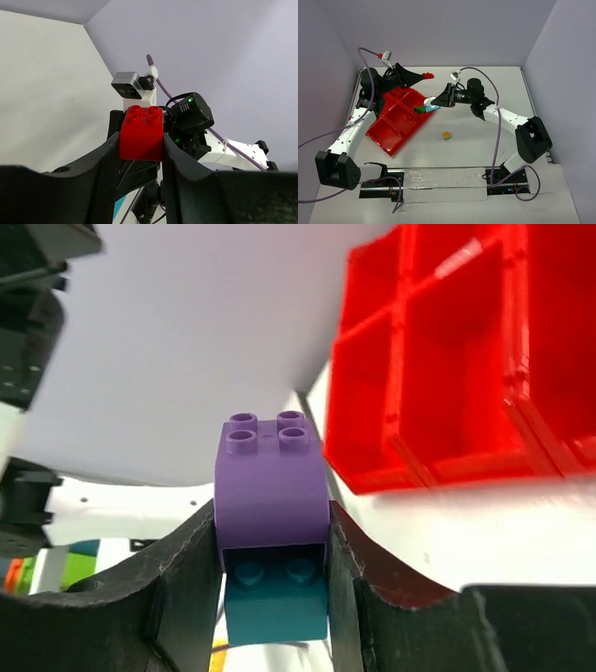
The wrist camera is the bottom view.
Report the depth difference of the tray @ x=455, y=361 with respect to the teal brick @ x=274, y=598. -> 0.290 metres
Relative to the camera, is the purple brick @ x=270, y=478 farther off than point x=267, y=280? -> No
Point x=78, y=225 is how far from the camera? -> 0.180 metres
